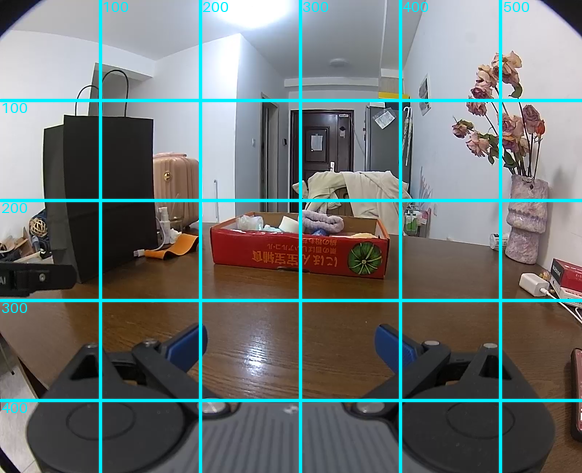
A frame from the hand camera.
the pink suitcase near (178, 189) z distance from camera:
0.74 m.
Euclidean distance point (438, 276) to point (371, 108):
2.94 m.
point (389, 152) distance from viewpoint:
2.83 m.
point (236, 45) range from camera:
2.36 m.
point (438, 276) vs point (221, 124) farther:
Point (221, 124).
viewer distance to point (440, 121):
1.55 m.
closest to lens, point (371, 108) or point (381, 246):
Point (381, 246).
